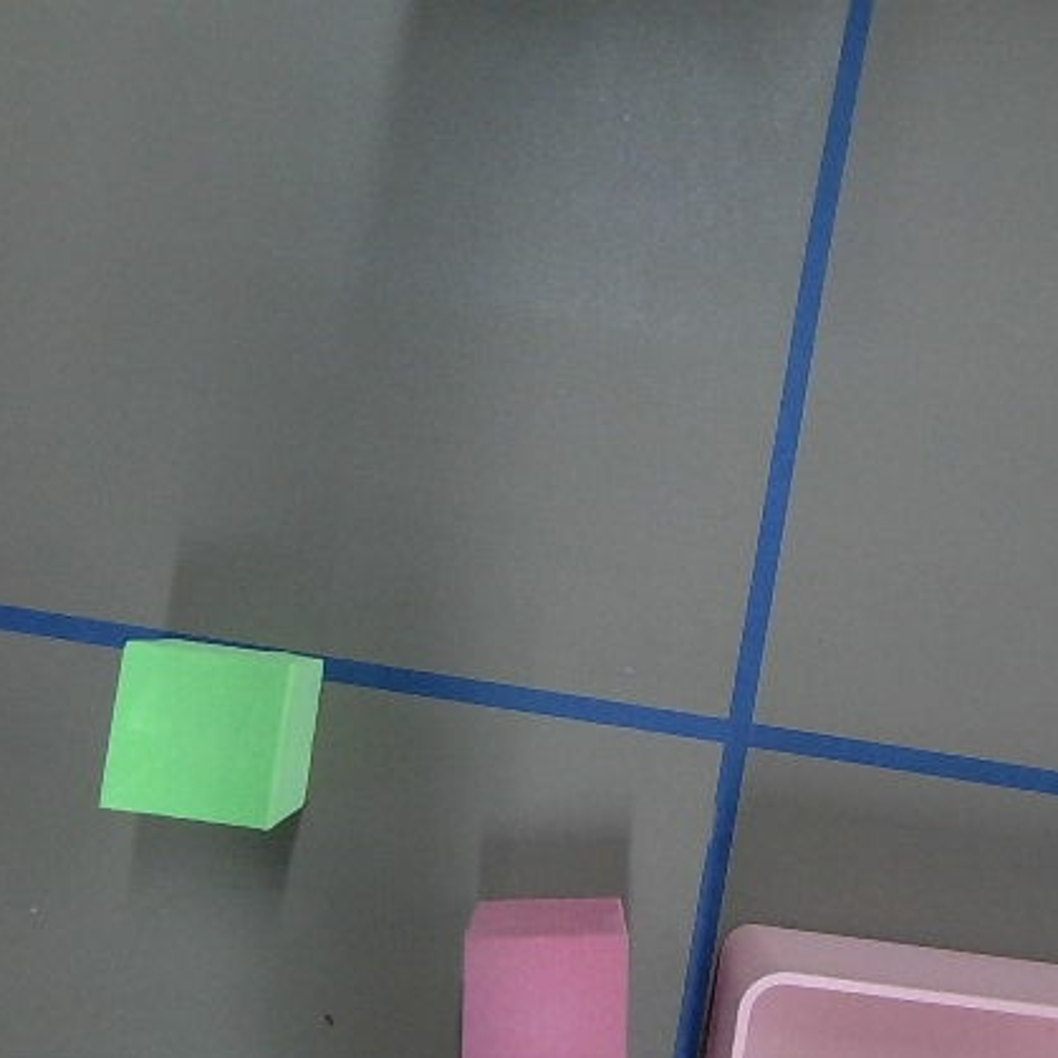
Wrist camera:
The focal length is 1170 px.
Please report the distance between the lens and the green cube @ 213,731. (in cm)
41.6 centimeters.
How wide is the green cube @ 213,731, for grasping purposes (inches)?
2.8 inches.
